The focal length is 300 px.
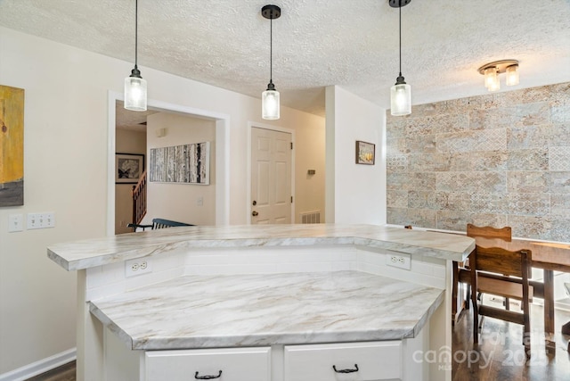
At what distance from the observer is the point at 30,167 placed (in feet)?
6.89

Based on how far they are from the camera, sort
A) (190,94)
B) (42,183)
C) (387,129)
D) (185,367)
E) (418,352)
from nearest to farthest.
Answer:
(185,367) < (418,352) < (42,183) < (190,94) < (387,129)

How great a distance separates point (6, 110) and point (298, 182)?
326cm

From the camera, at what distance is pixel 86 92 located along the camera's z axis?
2373mm

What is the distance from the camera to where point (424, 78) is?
3.03 m

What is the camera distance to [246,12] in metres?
1.85

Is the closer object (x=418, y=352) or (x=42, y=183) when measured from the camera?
(x=418, y=352)

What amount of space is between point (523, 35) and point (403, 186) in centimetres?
238

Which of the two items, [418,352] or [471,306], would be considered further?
[471,306]

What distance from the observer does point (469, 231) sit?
3.11 m

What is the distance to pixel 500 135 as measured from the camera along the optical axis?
136 inches

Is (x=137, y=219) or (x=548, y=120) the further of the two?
(x=137, y=219)

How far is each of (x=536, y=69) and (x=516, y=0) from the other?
144 centimetres

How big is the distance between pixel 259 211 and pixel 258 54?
78.3 inches

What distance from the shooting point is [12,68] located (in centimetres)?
202

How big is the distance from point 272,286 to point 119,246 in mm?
725

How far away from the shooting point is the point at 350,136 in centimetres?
354

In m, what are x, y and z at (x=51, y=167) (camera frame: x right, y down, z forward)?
(-1.74, -0.17, 2.20)

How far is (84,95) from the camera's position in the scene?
2.36 meters

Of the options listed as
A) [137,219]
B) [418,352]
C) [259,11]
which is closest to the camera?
[418,352]

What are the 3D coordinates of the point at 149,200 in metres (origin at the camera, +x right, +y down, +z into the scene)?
(-2.17, 0.16, 4.73)

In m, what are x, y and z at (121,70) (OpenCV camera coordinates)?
(-1.42, -1.04, 2.56)

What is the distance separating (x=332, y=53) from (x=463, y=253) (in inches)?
72.6
